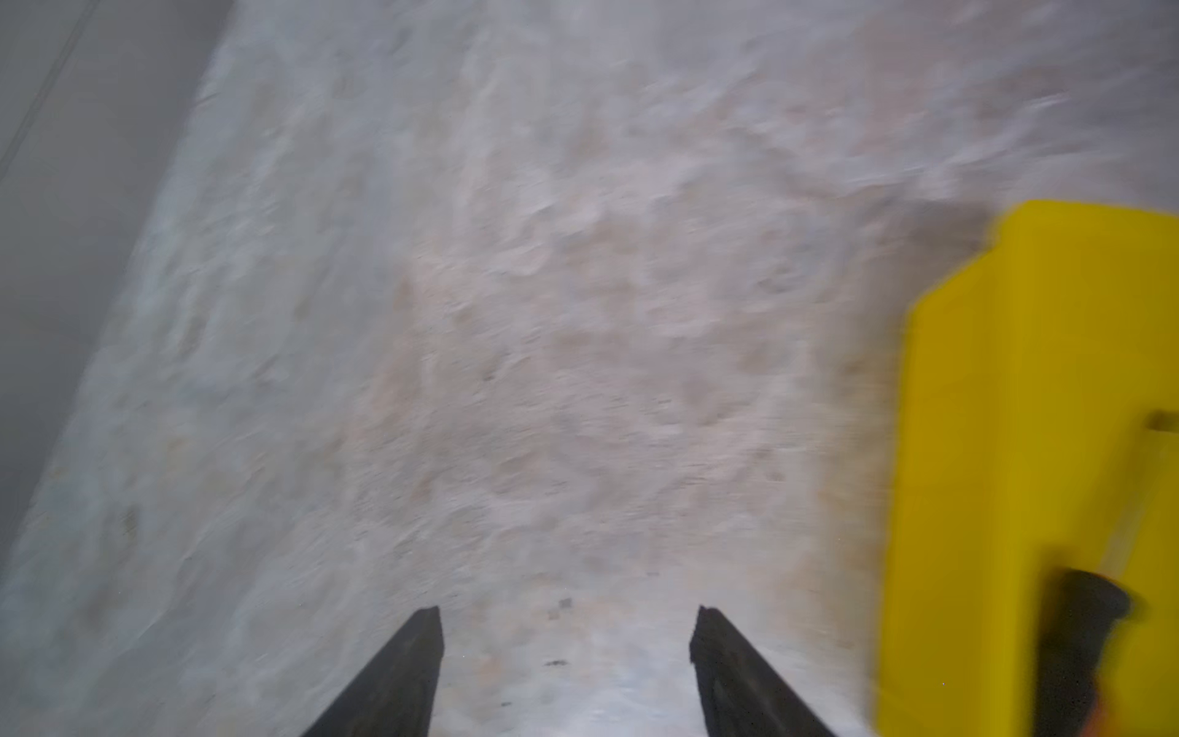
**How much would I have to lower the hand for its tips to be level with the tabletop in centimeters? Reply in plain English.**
To bring its tips level with the tabletop, the hand must descend 13.8 centimetres.

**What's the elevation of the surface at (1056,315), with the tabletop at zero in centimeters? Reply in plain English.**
Measured up from the tabletop, the surface at (1056,315) is at 7.4 centimetres.

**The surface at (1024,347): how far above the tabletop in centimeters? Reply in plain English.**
Relative to the tabletop, the height of the surface at (1024,347) is 7.4 centimetres.

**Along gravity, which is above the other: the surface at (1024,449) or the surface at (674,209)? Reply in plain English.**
The one that's higher is the surface at (1024,449).

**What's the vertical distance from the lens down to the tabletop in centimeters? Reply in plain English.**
The lens's height over the tabletop is 24.2 centimetres.

